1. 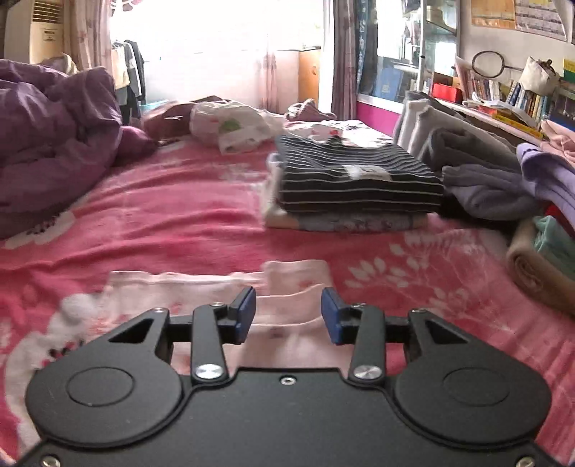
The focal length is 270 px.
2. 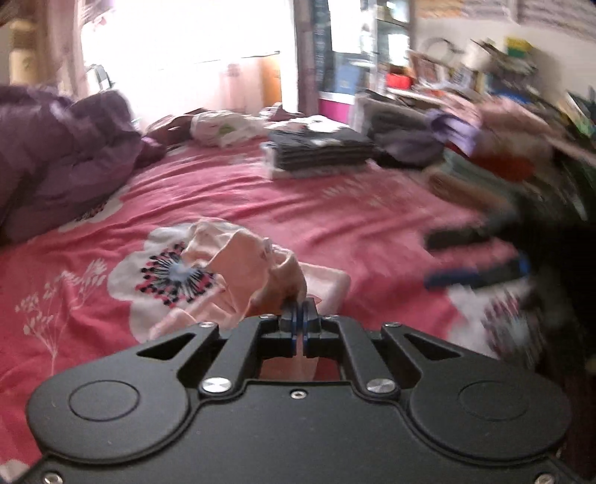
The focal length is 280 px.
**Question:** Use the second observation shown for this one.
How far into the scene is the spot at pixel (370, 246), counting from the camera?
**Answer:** around 0.361 meters

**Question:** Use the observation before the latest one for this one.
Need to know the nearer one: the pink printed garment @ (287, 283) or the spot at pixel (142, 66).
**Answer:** the pink printed garment @ (287, 283)

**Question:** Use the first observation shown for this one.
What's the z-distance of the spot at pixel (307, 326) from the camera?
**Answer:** around 0.195 meters

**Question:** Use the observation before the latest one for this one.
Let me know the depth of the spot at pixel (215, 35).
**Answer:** around 2.435 meters

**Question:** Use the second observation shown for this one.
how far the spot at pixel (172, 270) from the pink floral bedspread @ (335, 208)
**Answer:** around 0.263 meters

